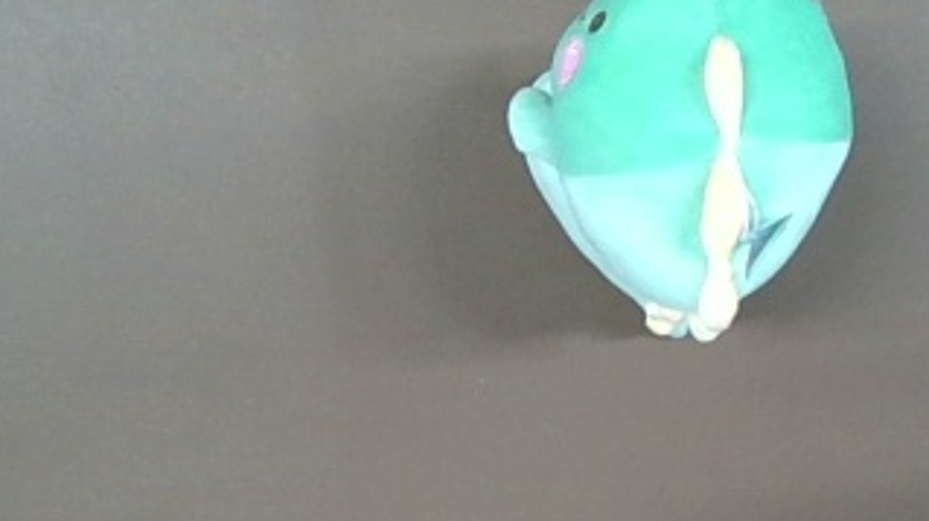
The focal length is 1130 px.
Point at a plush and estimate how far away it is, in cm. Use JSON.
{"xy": [680, 135], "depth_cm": 35.6}
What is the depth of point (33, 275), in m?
0.544
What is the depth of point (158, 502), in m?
0.571
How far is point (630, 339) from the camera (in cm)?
55.4
